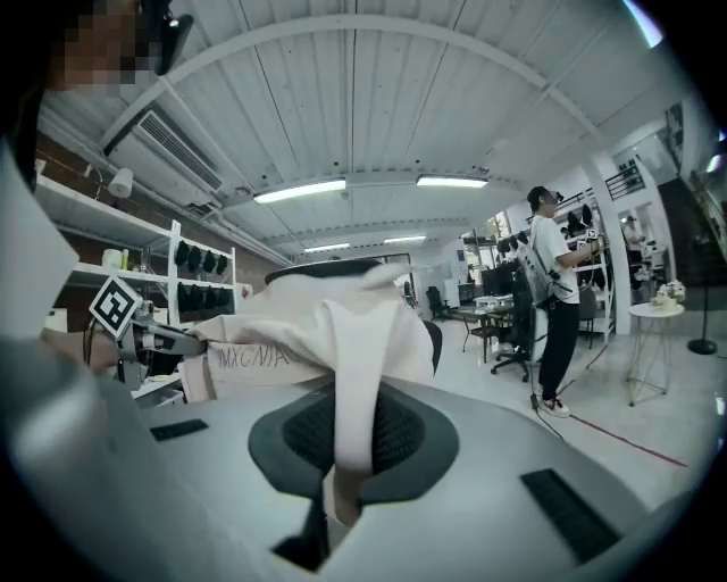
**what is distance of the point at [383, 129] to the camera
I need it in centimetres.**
~151.1cm

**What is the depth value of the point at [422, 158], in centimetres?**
~202.6cm

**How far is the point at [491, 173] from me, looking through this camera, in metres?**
~2.256m

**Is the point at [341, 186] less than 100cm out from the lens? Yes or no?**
no

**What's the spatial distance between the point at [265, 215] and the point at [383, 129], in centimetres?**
~258.4cm

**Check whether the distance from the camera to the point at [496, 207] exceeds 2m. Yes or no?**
yes

